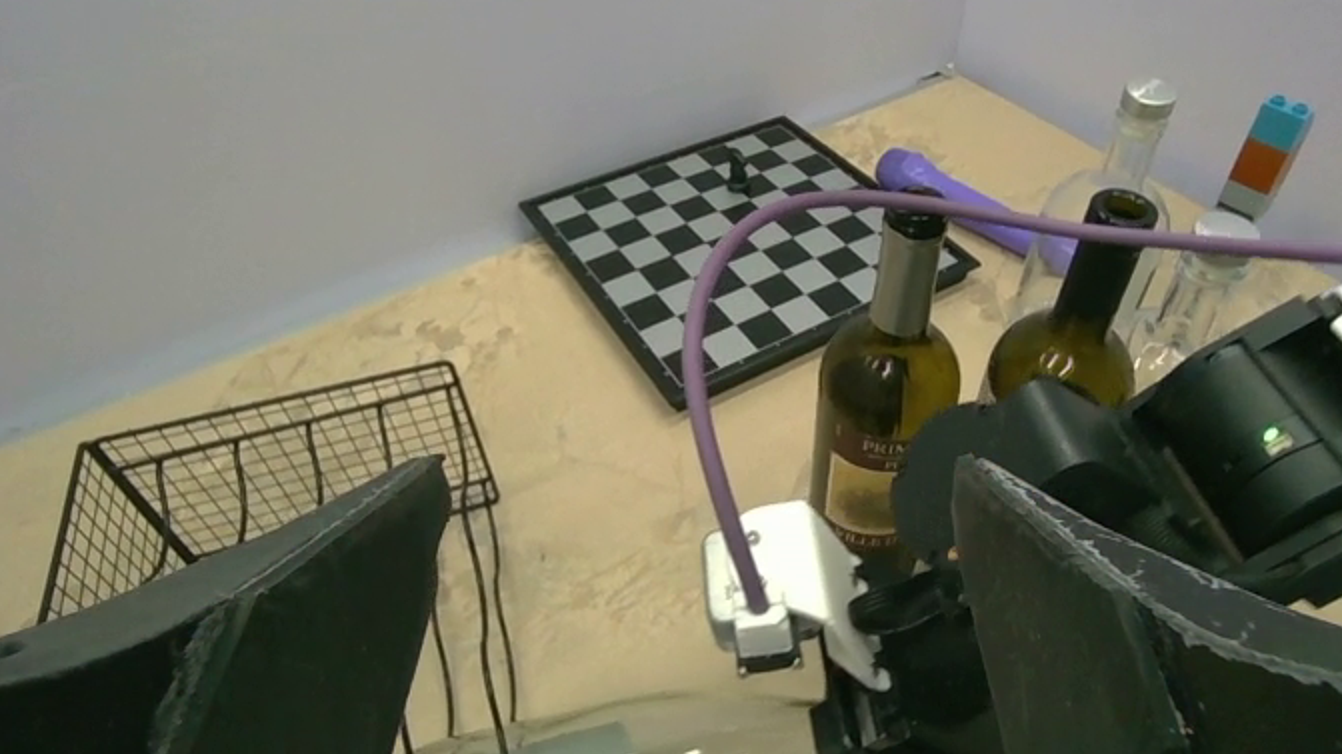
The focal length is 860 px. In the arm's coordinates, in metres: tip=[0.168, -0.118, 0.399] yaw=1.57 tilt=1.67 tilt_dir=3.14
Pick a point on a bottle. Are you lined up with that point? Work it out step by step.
Bottle: pixel (1059, 343)
Going straight down, the gripper lands: below the picture
Error right in the picture ≈ 0.163 m
Error up in the picture ≈ 0.213 m
Picture right, in the arm's axes = (cos(yaw), sin(yaw)) = (cos(1.57), sin(1.57)) = (0.001, 1.000)
Picture up, in the arm's axes = (-sin(yaw), cos(yaw)) = (-1.000, 0.001)
Move = error right × picture right + error up × picture up = 0.163 × (0.001, 1.000) + 0.213 × (-1.000, 0.001) = (-0.213, 0.163) m
Target = tip + move = (0.168, -0.118) + (-0.213, 0.163) = (-0.045, 0.045) m
Length of the move = √((-0.213)² + 0.163²) = 0.268 m
Lined up (within 0.02 m)? 0.268 ≥ 0.02, so no
